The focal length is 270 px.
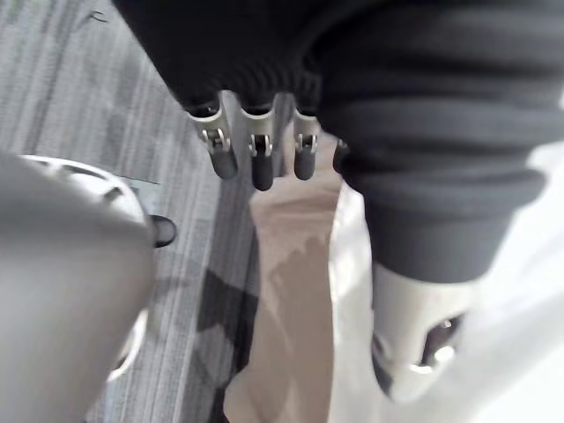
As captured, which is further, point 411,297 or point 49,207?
point 49,207

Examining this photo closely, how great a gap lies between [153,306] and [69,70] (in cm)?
47.3

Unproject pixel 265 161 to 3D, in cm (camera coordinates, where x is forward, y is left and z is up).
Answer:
(15.9, 1.4, 3.4)

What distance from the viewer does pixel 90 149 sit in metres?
0.50

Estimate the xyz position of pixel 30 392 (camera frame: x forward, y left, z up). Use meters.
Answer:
(0.131, 0.132, -0.088)

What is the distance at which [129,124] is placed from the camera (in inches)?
20.85

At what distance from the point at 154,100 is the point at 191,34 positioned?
0.59 meters

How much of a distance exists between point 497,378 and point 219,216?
1.761ft

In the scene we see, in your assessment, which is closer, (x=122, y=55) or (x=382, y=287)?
(x=382, y=287)

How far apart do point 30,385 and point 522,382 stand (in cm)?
25.4

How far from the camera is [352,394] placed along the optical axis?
0.17 m

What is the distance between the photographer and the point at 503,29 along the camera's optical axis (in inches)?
1.62

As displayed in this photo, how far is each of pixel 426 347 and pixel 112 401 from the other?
632 millimetres

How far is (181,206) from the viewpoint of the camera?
1.845 ft

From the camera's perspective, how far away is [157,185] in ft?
1.78

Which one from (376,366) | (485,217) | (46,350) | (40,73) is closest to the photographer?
(485,217)

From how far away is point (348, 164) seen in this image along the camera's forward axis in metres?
0.06

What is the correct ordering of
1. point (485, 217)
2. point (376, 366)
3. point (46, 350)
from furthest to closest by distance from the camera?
point (46, 350)
point (376, 366)
point (485, 217)

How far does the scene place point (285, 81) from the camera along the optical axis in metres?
0.07

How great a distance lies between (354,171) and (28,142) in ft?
2.06

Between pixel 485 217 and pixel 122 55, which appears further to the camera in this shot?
pixel 122 55

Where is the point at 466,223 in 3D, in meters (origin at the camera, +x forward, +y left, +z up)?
(0.055, -0.037, -0.001)

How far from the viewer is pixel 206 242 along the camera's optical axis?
581 mm
